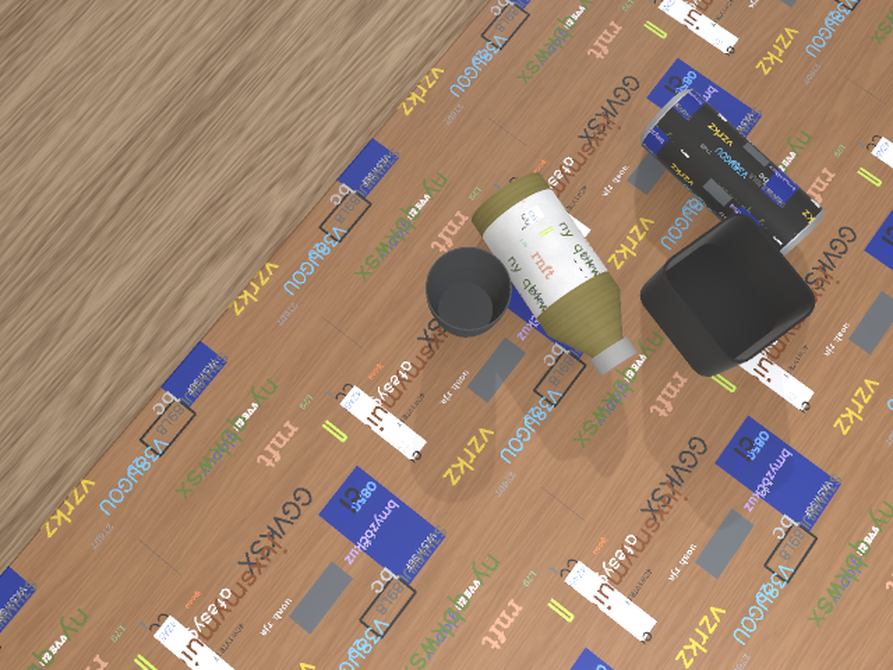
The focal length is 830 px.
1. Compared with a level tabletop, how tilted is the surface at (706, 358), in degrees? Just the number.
90
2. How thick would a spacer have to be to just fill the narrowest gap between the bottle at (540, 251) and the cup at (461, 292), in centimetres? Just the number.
0.9
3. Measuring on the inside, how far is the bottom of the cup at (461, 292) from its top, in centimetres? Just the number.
6.1
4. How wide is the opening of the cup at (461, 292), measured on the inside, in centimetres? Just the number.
5.5
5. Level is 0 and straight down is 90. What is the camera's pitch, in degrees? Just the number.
79
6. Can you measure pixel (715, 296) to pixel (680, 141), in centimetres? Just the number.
11.6
